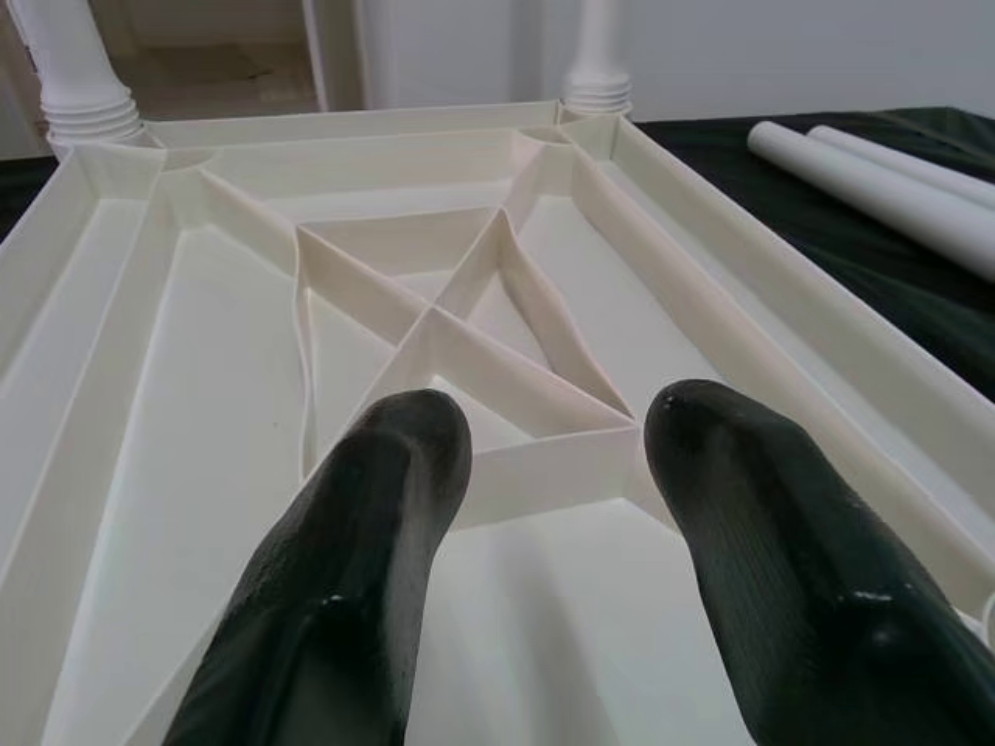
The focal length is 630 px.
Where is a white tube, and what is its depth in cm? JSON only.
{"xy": [949, 224], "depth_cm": 35.7}
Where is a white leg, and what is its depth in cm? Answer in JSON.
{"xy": [599, 86], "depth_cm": 41.8}
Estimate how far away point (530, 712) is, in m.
0.143
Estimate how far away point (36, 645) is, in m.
0.145
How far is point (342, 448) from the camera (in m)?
0.073
